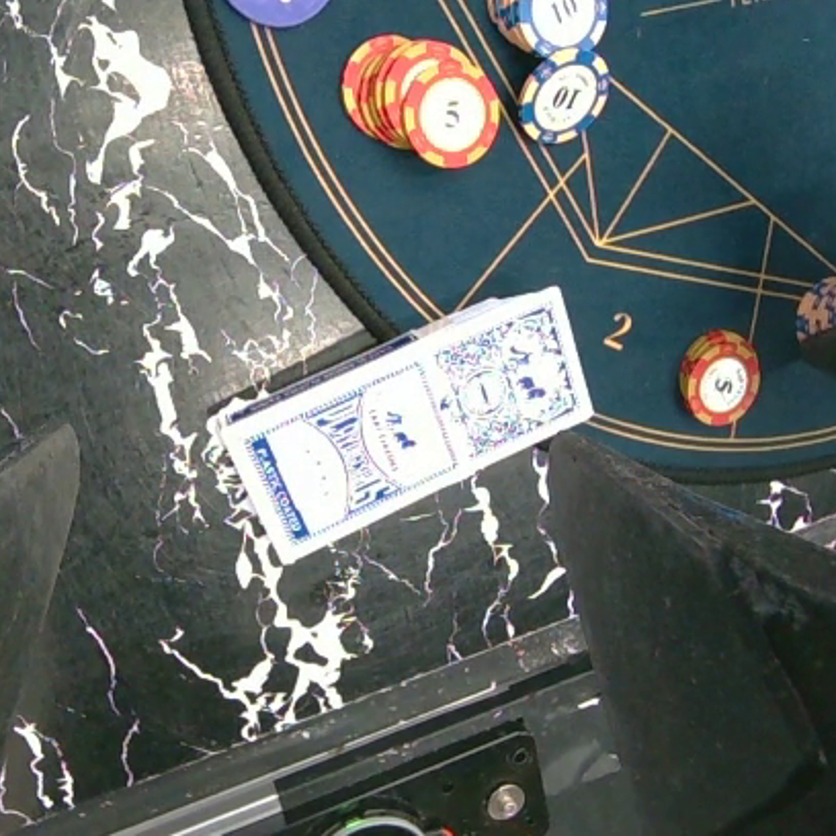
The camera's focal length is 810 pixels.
<question>How far away from the viewer does the blue-white playing-card box sit?
[A] 333 mm
[B] 206 mm
[C] 538 mm</question>
<answer>[A]</answer>
<question>Could you tell me how long the blue-white playing-card box is in the real world?
[A] 281 mm
[B] 149 mm</question>
<answer>[B]</answer>
